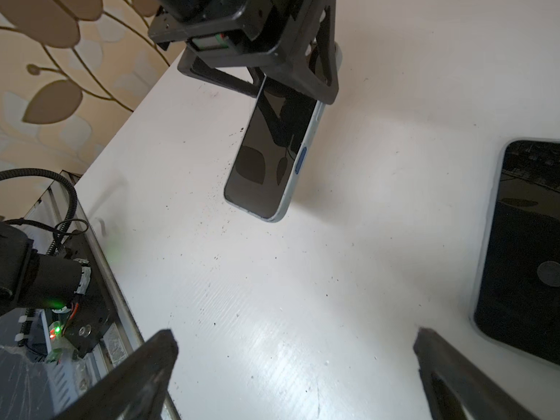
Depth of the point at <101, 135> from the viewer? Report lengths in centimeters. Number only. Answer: 57.0
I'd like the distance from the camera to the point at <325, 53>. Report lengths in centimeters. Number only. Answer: 17.6
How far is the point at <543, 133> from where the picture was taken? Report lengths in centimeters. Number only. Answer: 19.0
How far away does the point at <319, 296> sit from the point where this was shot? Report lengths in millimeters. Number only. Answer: 222
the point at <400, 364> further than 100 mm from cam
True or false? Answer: true
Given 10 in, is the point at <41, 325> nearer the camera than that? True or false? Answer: false
